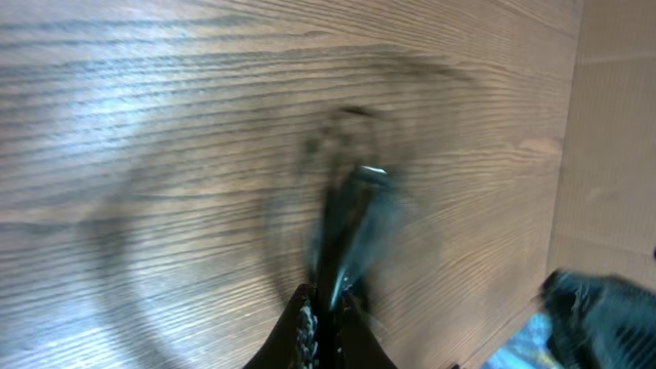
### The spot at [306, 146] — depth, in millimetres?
Depth: 295 mm.

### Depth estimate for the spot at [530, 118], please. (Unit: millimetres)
Estimated at 602 mm.

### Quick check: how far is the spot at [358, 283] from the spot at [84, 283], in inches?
They're about 10 in apart.

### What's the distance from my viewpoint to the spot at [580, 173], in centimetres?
It's 74 cm away.

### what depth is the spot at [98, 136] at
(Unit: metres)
It's 0.20 m away.

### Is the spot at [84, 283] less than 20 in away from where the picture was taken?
yes

